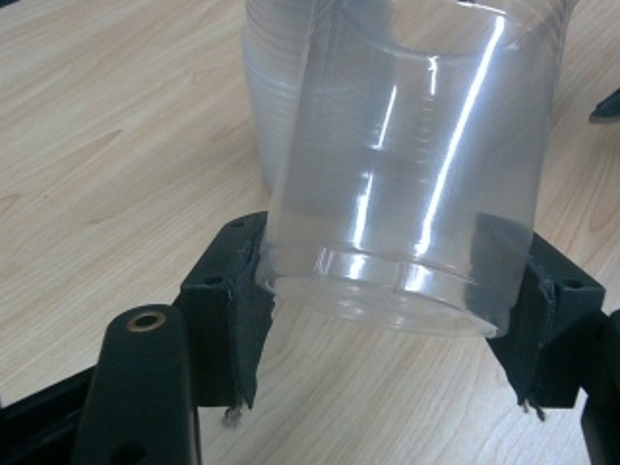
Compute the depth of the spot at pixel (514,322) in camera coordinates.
Roughly 8.2 cm
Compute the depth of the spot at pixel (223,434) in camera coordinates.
Roughly 18.7 cm
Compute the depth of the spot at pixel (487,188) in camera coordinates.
Roughly 7.4 cm
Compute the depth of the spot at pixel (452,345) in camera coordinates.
Roughly 20.6 cm
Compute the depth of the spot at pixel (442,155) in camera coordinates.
Roughly 7.3 cm
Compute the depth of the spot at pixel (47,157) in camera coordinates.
Roughly 27.8 cm
